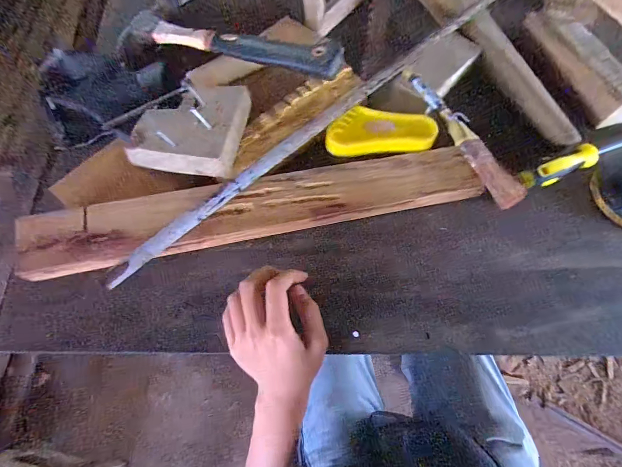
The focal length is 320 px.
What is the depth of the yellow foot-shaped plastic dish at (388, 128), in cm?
36.8
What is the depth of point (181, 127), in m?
0.320
